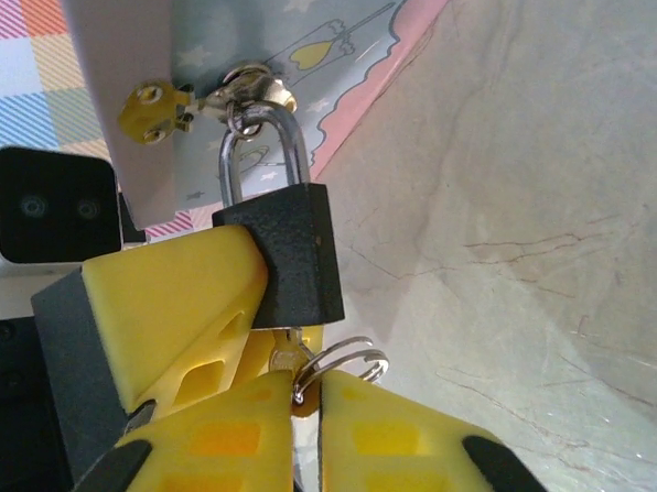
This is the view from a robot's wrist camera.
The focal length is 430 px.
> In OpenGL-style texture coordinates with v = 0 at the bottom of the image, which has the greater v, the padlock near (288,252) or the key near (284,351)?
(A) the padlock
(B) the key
(A)
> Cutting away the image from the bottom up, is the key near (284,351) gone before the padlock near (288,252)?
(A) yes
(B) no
(A)
